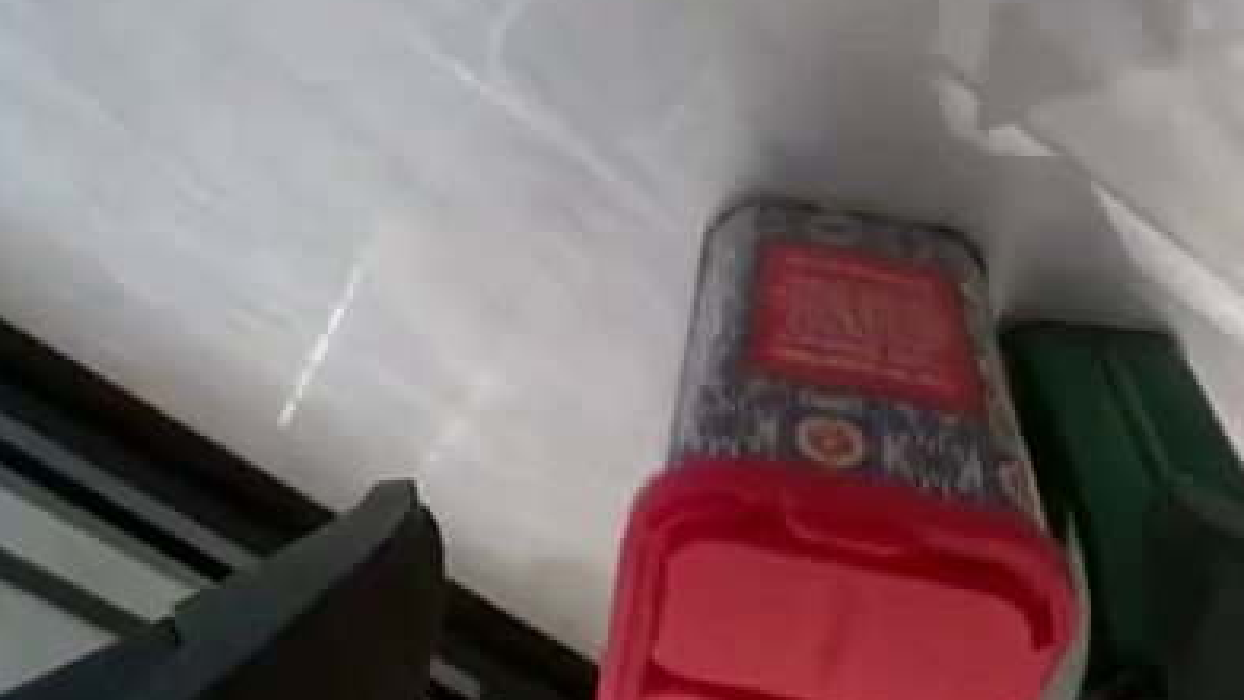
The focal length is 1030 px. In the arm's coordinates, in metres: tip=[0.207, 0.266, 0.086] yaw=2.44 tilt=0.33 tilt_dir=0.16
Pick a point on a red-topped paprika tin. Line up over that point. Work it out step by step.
Red-topped paprika tin: at (844, 590)
Going straight down, the gripper lands at: (787, 538)
Gap right in the image ≈ 0.006 m
Gap up in the image ≈ 0.000 m
Image right, in the arm's axes = (cos(yaw), sin(yaw)) = (cos(2.44), sin(2.44)) = (-0.764, 0.645)
Image up, in the arm's axes = (-sin(yaw), cos(yaw)) = (-0.645, -0.764)
Move = gap right · image right + gap up · image up = 0.006 · (-0.764, 0.645) + 0.000 · (-0.645, -0.764) = (-0.005, 0.004) m
Goal = tip + move = (0.207, 0.266) + (-0.005, 0.004) = (0.202, 0.270) m
Distance to move = √((-0.005)² + 0.004²) = 0.006 m
Lined up already (within 0.02 m)? 0.006 < 0.02, so yes
